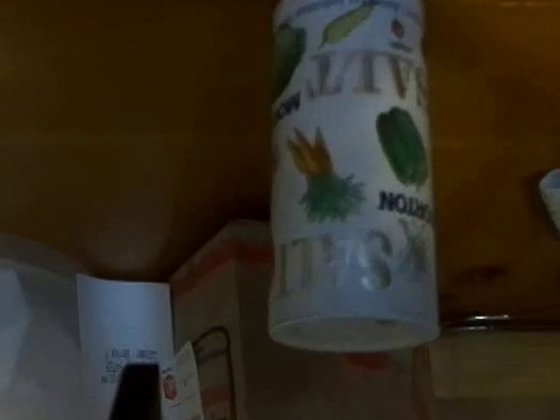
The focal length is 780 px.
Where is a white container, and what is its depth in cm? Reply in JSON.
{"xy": [352, 206], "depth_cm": 18.2}
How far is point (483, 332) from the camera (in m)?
0.472
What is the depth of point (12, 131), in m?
0.280
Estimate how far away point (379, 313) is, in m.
0.178
